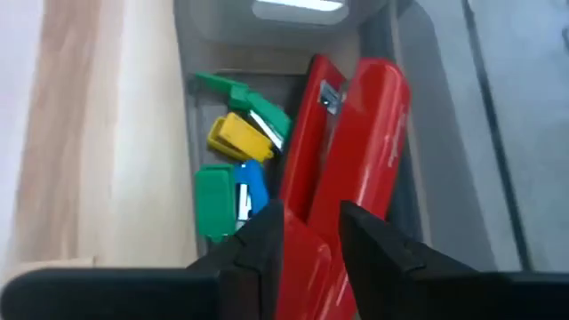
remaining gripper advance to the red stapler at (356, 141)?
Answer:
5 cm.
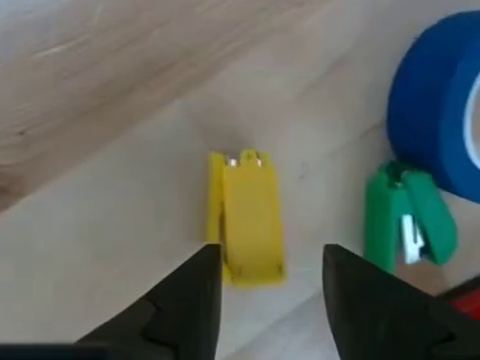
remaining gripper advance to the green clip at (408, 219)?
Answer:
3 cm.
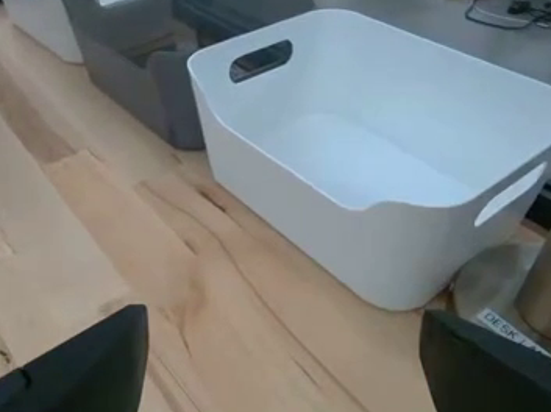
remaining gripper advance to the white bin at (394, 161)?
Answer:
26 cm.
